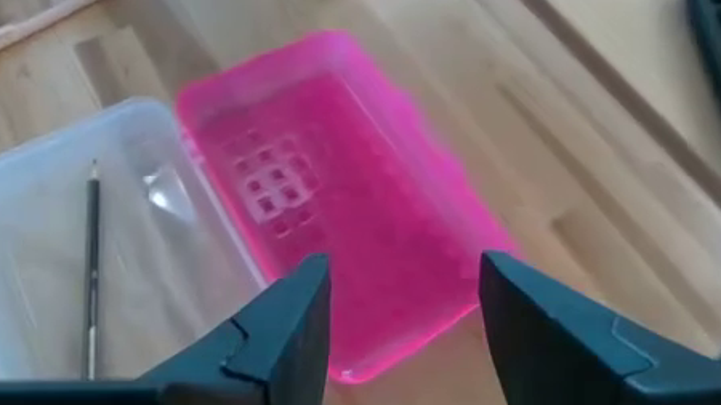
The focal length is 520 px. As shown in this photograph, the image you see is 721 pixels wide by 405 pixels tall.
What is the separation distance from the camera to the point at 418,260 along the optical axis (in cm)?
33.3

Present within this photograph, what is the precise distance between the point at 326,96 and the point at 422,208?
110 millimetres

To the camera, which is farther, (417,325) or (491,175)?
(491,175)

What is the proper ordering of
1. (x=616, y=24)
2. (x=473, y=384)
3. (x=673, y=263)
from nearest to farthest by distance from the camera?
(x=616, y=24) < (x=473, y=384) < (x=673, y=263)

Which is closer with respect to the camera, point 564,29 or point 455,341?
point 564,29

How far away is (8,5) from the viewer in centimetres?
39.6

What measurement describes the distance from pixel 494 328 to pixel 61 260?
0.299 metres

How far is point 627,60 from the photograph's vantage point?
0.234m

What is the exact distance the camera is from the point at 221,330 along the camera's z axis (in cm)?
7.2

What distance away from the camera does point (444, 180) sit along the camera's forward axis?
340 mm

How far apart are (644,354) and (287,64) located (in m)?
0.340

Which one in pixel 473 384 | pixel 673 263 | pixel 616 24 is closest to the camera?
pixel 616 24

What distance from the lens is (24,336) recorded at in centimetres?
29.5

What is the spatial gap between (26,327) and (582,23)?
33.9 centimetres

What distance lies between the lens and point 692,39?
9.59 inches

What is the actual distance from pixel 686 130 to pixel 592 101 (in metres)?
0.205

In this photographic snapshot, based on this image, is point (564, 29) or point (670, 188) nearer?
point (564, 29)

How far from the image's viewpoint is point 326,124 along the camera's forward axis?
0.370 metres

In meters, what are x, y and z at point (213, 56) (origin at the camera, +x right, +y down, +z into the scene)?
(-0.112, -0.111, 0.393)

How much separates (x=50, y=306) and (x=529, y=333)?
0.304m

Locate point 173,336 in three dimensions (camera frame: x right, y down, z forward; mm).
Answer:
(-107, 77, 301)

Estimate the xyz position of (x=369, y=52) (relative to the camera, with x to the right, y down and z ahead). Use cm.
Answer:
(0.7, -12.0, 41.1)

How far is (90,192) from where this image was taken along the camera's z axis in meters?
0.333
